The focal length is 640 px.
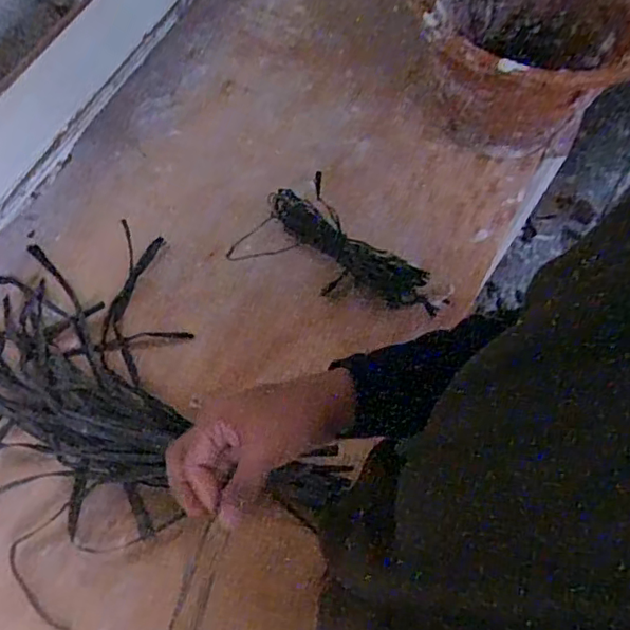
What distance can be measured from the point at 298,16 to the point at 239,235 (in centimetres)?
36.8

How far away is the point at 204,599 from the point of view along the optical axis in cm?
53.0

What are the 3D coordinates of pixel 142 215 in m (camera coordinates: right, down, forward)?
(-0.192, -0.111, 0.694)

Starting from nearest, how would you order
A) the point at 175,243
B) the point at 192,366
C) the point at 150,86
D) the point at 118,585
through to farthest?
the point at 118,585 → the point at 192,366 → the point at 175,243 → the point at 150,86

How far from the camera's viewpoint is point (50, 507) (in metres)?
0.545

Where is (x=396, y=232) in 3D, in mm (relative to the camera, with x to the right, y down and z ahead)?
(88, -91, 707)

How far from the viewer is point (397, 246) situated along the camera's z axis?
689mm

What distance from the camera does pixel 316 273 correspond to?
0.667 meters

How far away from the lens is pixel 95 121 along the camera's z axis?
728 mm

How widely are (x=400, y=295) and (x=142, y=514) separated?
330mm

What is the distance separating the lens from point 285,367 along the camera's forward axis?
0.635 metres

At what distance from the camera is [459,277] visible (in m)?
0.683

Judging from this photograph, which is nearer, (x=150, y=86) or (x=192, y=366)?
(x=192, y=366)

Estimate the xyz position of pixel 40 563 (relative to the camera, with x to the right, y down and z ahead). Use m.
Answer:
(-0.238, 0.216, 0.532)

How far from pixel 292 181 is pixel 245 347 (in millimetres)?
225

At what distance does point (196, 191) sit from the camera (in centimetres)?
72.1

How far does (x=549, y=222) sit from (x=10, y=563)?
1441mm

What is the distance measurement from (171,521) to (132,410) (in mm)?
105

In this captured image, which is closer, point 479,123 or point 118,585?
point 118,585

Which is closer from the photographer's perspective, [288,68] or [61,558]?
[61,558]

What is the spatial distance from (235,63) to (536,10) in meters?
0.364

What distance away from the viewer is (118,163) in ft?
2.375

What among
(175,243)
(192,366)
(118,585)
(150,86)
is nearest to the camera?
(118,585)
